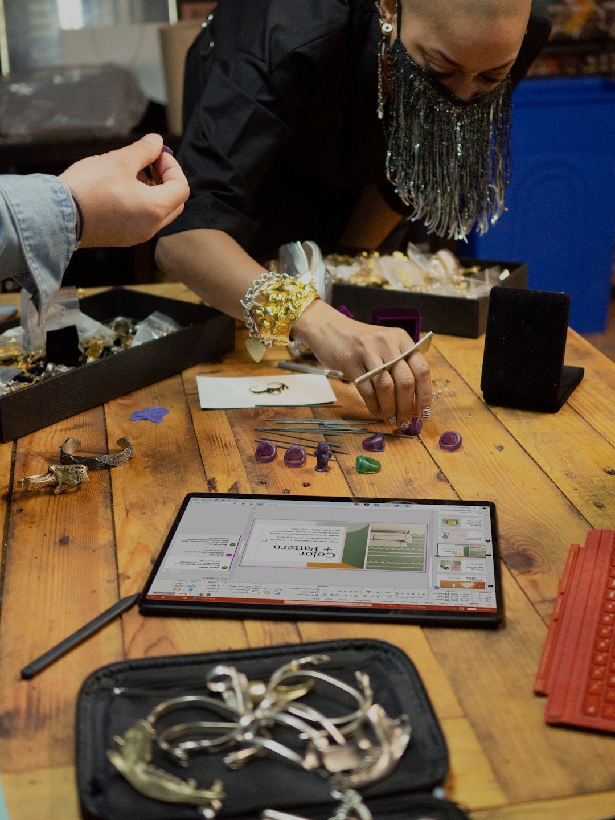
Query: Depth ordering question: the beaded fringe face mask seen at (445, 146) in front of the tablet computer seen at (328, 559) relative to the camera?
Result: No
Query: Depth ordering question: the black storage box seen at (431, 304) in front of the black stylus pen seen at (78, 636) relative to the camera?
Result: No
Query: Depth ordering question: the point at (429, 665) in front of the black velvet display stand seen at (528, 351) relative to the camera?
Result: Yes
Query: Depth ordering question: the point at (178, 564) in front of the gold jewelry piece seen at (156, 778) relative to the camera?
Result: No
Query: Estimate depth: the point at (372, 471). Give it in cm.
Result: 124.8 centimetres
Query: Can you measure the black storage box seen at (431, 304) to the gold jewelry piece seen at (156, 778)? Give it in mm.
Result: 865 millimetres
